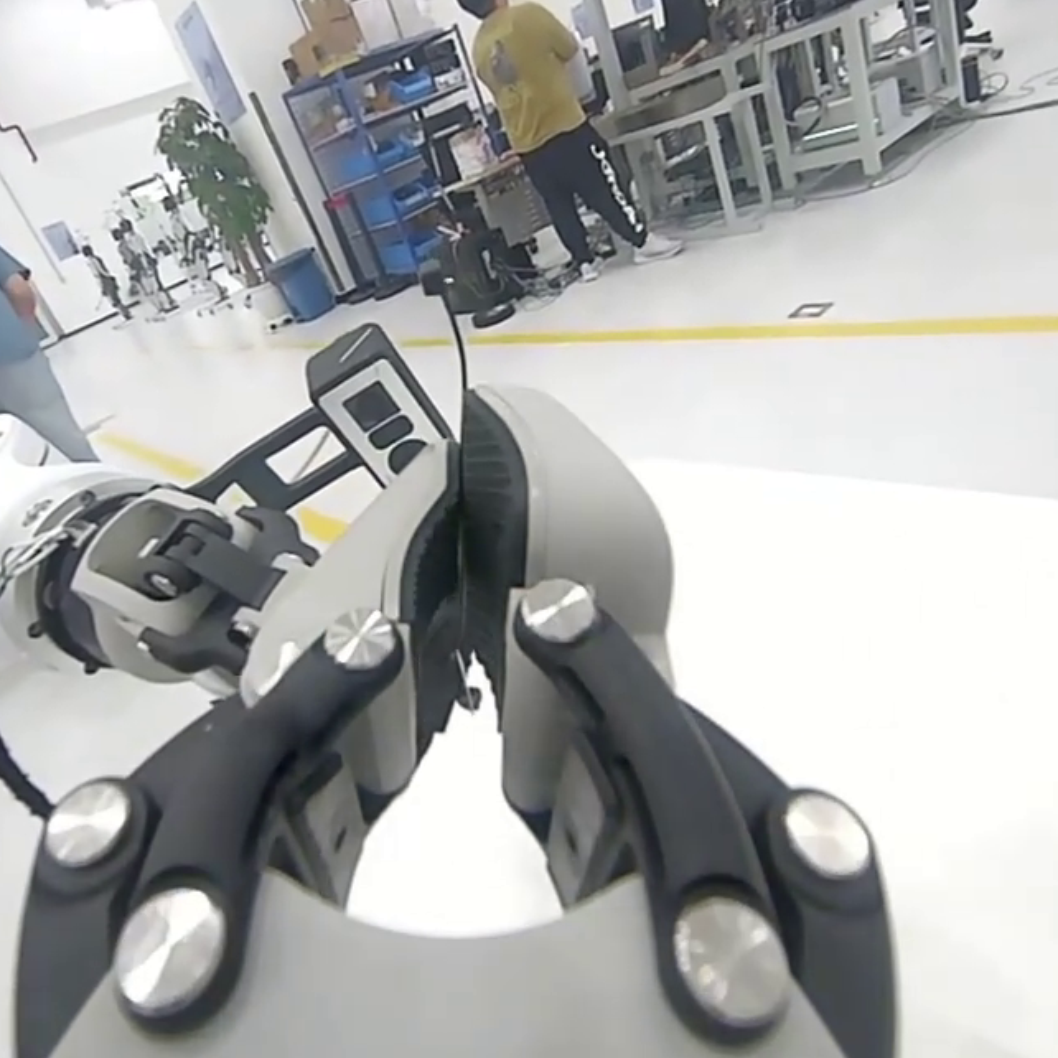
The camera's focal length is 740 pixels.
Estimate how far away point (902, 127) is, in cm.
359.4
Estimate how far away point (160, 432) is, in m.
4.08
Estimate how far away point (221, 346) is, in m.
5.56
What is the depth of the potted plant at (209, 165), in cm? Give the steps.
Physical size ≈ 119.2 cm
Opposite edges: (168, 107), (266, 247)
Size in the image = √((266 − 168)² + (247 − 107)²) = 171 px
Depth = focal length × physical size / size in the image = 740 × 119.2 / 171 = 515.8 cm
